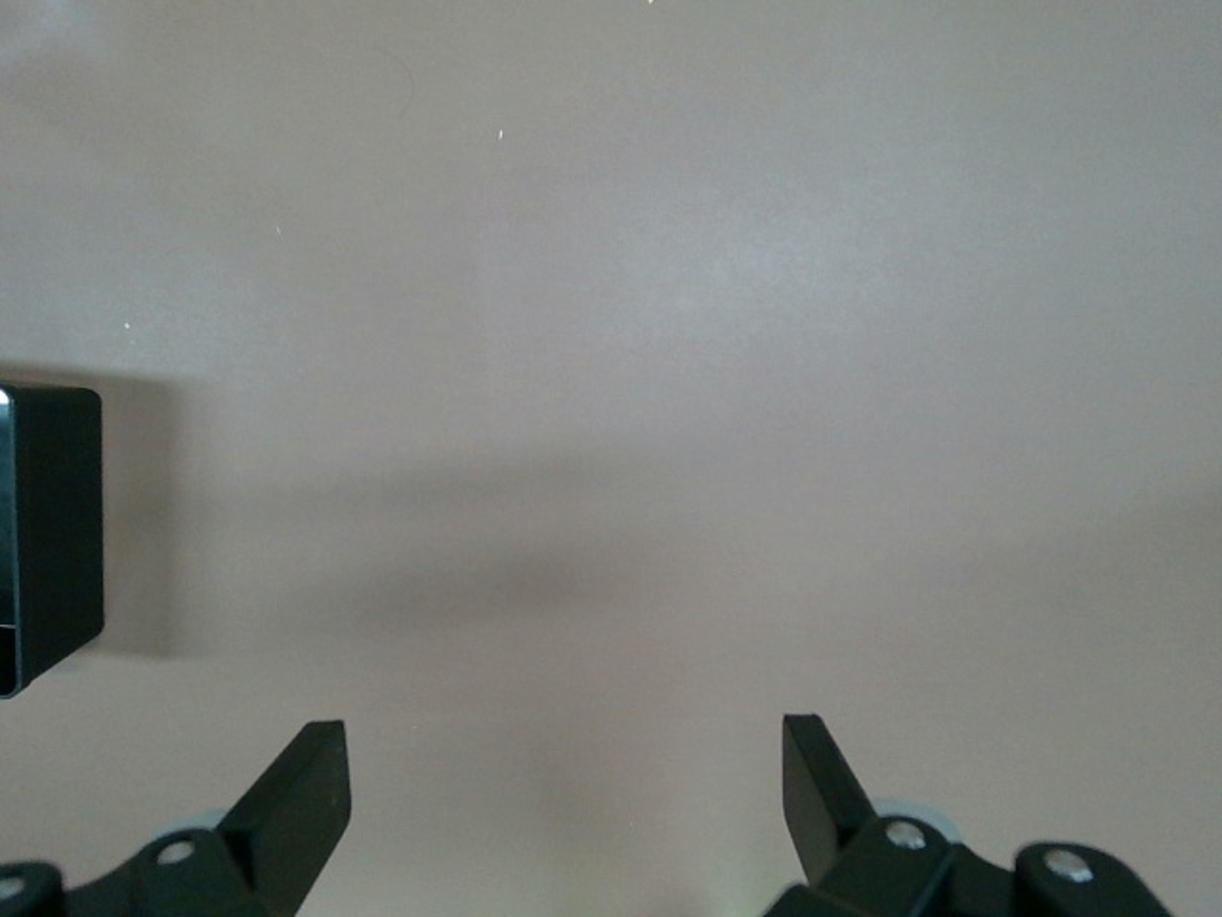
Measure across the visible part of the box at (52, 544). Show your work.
True size ≈ 22.3 cm
Edge pixels: (52, 386), (52, 665)
Size in pixels = 665 − 386 = 279 px
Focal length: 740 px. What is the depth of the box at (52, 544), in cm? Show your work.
Distance = focal length × true size ÷ size in pixels = 740 × 22.3 ÷ 279 = 59.1 cm
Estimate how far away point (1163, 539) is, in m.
0.620
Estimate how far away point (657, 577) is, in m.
0.640
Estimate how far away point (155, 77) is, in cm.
59.5
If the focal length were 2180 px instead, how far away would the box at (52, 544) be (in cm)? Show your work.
Distance = focal length × true size ÷ size in pixels = 2180 × 22.3 ÷ 279 = 174.2 cm
